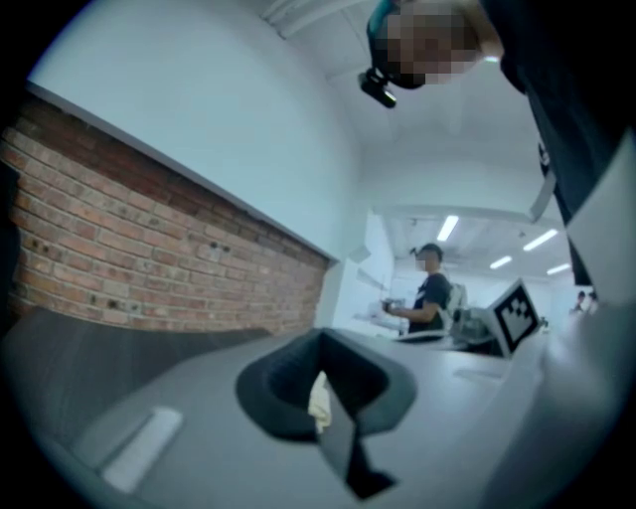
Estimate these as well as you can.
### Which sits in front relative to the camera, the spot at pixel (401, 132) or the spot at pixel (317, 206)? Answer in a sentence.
For the spot at pixel (401, 132) versus the spot at pixel (317, 206), closer to the camera is the spot at pixel (317, 206).

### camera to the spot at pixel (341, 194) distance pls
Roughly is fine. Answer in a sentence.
The distance between the lens and the spot at pixel (341, 194) is 4 feet.

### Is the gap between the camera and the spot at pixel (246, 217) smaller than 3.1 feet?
yes

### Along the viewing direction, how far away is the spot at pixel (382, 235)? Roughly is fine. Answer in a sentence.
The camera depth at the spot at pixel (382, 235) is 10 feet.

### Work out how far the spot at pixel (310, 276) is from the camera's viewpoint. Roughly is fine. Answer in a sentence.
In camera coordinates, the spot at pixel (310, 276) has a depth of 4 feet.

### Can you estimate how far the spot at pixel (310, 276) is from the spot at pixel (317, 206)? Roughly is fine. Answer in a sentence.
The distance of the spot at pixel (317, 206) from the spot at pixel (310, 276) is about 2 feet.

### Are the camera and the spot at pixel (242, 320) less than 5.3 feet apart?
yes

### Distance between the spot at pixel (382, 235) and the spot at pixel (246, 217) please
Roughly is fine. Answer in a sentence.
The Euclidean distance from the spot at pixel (382, 235) to the spot at pixel (246, 217) measures 10 feet.

